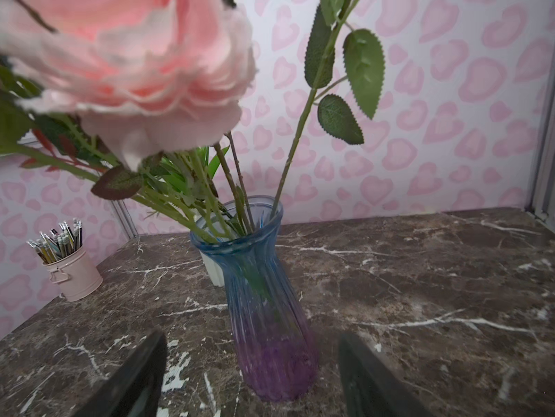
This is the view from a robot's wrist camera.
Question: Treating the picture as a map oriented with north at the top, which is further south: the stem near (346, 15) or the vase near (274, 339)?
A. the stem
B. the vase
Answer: B

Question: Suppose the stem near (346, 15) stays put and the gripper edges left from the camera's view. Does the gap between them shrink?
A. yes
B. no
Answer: B

